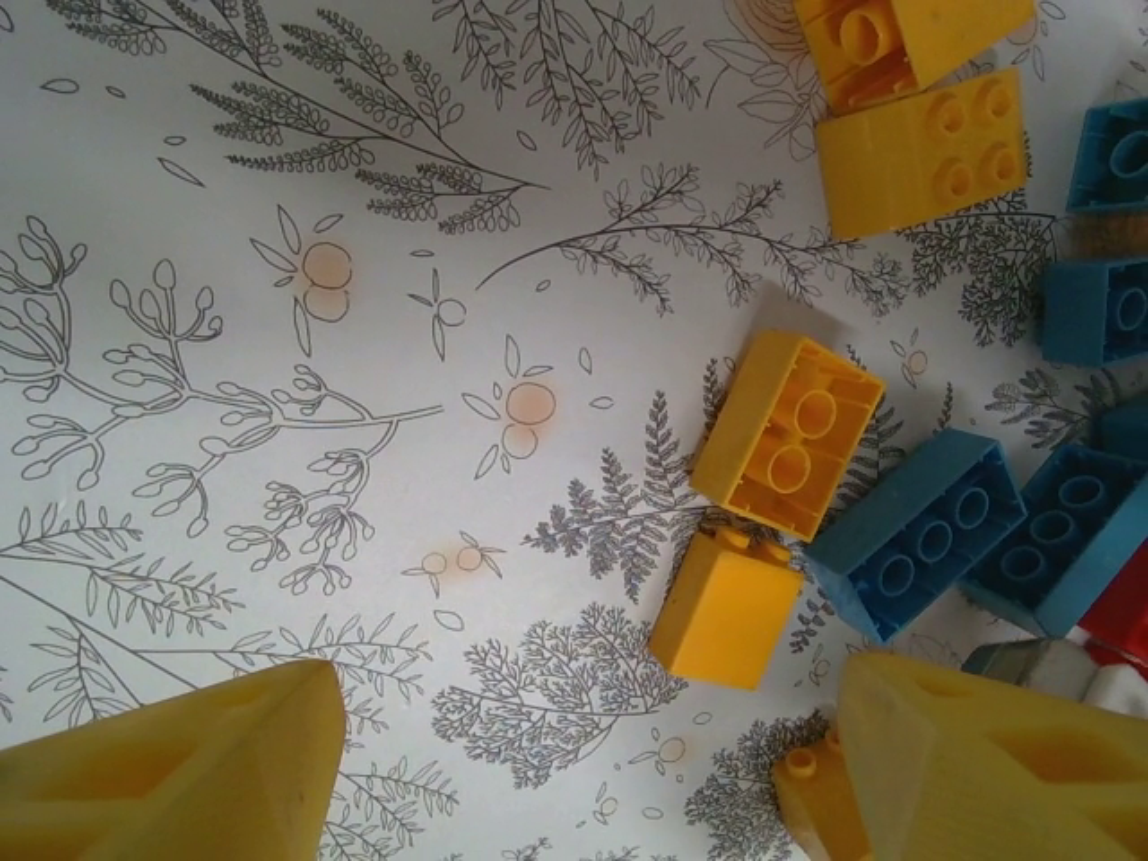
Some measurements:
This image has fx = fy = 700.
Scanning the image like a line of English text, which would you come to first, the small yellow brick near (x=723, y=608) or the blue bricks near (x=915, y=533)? The small yellow brick.
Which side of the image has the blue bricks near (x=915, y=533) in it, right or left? Right.
